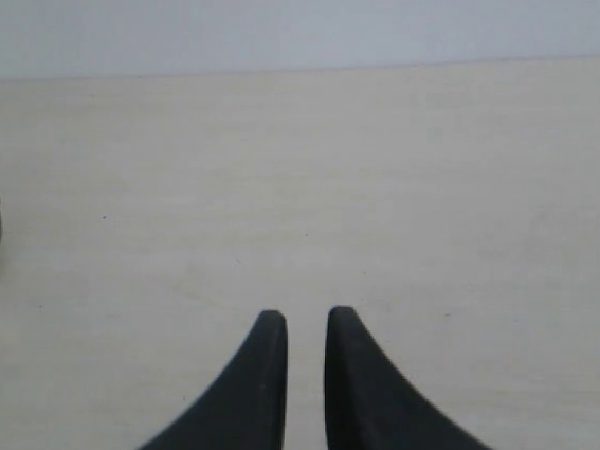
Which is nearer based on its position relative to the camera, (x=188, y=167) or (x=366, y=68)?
(x=188, y=167)

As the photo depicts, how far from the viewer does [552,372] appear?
11.65 inches

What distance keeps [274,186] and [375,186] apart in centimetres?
8.9

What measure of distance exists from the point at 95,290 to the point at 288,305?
0.143 meters

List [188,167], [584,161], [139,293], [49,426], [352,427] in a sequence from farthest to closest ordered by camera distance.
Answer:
[188,167] > [584,161] > [139,293] > [49,426] > [352,427]

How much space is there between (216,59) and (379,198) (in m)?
0.344

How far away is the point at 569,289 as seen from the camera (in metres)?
0.341

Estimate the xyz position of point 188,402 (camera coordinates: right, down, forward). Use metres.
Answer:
(-0.063, 0.101, 0.304)

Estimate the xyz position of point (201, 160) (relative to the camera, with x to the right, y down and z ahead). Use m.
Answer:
(-0.097, -0.064, 0.513)

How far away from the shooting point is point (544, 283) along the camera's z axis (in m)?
0.347

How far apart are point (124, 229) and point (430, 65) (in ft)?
1.382

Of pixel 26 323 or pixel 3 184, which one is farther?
pixel 3 184

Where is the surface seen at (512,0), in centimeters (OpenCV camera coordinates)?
(23.8, -25.1, 57.8)

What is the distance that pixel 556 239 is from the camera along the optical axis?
0.378 metres

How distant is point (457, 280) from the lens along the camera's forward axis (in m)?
0.357

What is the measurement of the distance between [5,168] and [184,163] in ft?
0.612

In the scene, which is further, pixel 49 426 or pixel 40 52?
pixel 40 52

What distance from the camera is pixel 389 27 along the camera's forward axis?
61.3cm

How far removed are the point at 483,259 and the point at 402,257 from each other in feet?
0.182

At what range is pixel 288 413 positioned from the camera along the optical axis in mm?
294

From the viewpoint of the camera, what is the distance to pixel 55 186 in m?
0.499

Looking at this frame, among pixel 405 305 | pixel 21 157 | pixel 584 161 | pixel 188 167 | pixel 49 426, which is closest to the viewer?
pixel 49 426

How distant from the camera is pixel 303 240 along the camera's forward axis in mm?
404
